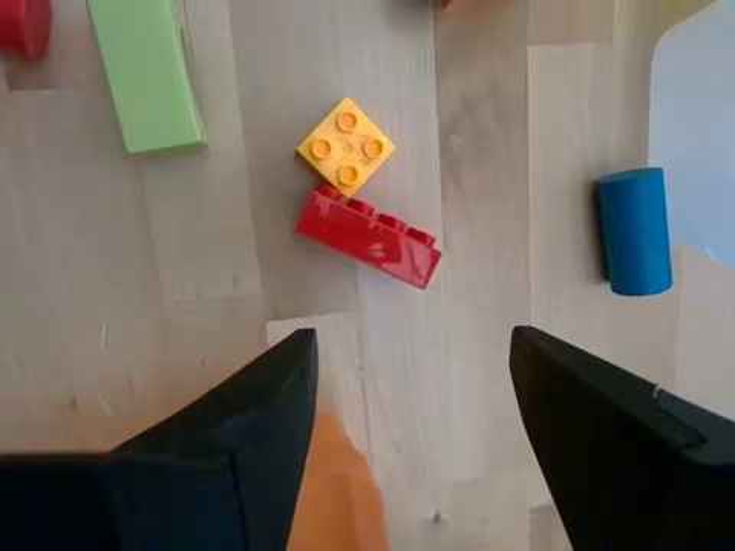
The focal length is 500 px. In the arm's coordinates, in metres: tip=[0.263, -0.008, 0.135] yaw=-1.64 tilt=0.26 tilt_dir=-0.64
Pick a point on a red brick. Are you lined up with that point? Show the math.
Red brick: at (368, 239)
Going straight down, the gripper lands at: (347, 273)
Error right in the picture ≈ 0.006 m
Error up in the picture ≈ 0.019 m
Picture right, in the arm's axes = (cos(yaw), sin(yaw)) = (cos(-1.64), sin(-1.64)) = (-0.069, -0.998)
Picture up, in the arm's axes = (-sin(yaw), cos(yaw)) = (0.998, -0.069)
Move = error right × picture right + error up × picture up = 0.006 × (-0.069, -0.998) + 0.019 × (0.998, -0.069) = (0.019, -0.007) m
Goal = tip + move = (0.263, -0.008) + (0.019, -0.007) = (0.282, -0.015) m
Distance to move = √(0.019² + (-0.007)²) = 0.02025 m
Lined up (within 0.02 m)? 0.02025 ≥ 0.02, so no
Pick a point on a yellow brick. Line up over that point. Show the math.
Yellow brick: at (345, 146)
Going straight down, the gripper lands at: (347, 273)
Error right in the picture ≈ -0.003 m
Error up in the picture ≈ 0.060 m
Picture right, in the arm's axes = (cos(yaw), sin(yaw)) = (cos(-1.64), sin(-1.64)) = (-0.069, -0.998)
Picture up, in the arm's axes = (-sin(yaw), cos(yaw)) = (0.998, -0.069)
Move = error right × picture right + error up × picture up = -0.003 × (-0.069, -0.998) + 0.060 × (0.998, -0.069) = (0.060, -0.001) m
Goal = tip + move = (0.263, -0.008) + (0.060, -0.001) = (0.323, -0.009) m
Distance to move = √(0.060² + (-0.001)²) = 0.060 m
Lined up before moving (within 0.02 m)? 0.060 ≥ 0.02, so no
